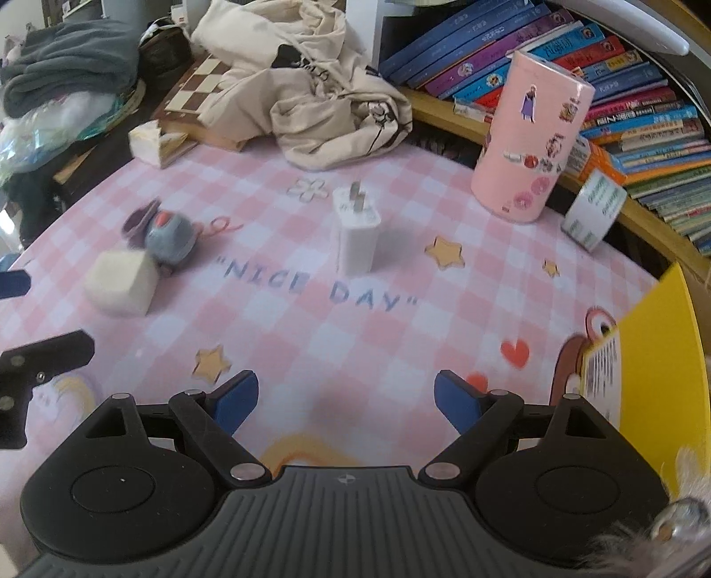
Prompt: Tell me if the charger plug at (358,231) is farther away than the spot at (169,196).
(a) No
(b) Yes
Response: a

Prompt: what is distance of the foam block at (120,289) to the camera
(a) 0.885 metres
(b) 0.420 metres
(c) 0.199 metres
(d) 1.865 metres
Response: c

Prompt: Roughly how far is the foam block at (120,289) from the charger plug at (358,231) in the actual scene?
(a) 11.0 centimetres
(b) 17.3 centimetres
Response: b

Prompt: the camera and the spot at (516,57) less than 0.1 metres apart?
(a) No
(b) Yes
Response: a

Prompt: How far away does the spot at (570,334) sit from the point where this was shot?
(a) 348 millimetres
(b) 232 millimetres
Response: b

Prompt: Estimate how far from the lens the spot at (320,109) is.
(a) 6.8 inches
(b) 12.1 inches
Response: b

